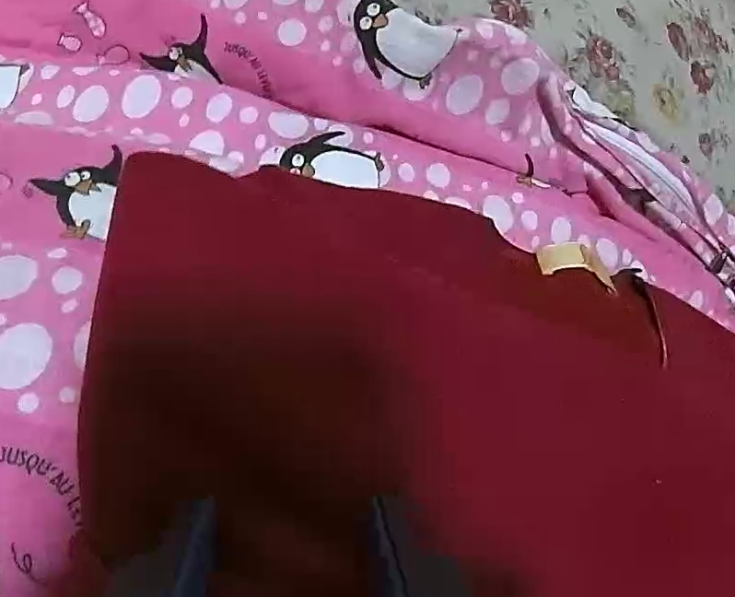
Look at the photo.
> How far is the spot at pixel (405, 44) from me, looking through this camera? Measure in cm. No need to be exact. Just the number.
26
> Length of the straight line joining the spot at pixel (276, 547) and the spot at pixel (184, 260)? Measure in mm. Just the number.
83
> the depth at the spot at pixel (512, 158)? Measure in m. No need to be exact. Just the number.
0.31
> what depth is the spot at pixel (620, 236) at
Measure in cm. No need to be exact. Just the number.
32
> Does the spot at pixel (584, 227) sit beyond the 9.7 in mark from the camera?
Yep.
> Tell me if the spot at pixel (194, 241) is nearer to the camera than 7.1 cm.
Nope.
